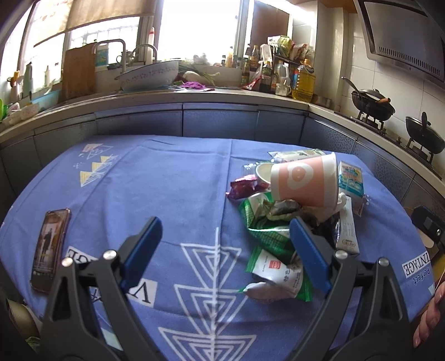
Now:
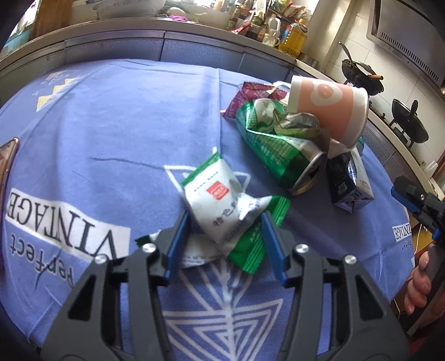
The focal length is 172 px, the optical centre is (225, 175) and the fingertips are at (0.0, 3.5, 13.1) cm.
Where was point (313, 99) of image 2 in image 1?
[290, 185]
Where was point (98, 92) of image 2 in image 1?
[130, 178]
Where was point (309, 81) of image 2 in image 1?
[285, 167]
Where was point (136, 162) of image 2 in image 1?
[162, 240]
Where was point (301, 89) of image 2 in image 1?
[278, 178]
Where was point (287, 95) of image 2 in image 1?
[269, 186]
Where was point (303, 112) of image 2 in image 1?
[285, 199]
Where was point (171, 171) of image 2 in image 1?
[185, 247]
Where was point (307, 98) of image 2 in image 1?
[285, 185]
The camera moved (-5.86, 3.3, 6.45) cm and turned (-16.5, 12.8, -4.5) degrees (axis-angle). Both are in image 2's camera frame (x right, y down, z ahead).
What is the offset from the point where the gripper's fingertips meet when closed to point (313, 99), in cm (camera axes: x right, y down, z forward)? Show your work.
Match in image 1: (290, 185)
Lens distortion: too large to triangulate
Depth by eye ≈ 13.9 cm
Right of the camera ≈ 8.6 cm
Down from the camera ≈ -7.4 cm
Offset = (right, down, depth) - fingertips = (8.6, -7.4, 13.9) - (0.0, 3.5, 13.1) = (8.6, -10.9, 0.8) cm
Would closing now pinch that exact spot? no
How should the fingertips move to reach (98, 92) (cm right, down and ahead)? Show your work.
Match in image 1: (130, 178)
Lens distortion: too large to triangulate
Depth by eye ≈ 18.6 cm
Right of the camera ≈ -19.4 cm
Down from the camera ≈ -12.7 cm
Offset = (right, down, depth) - fingertips = (-19.4, -12.7, 18.6) - (0.0, 3.5, 13.1) = (-19.4, -16.2, 5.5) cm
Would closing now pinch that exact spot? no
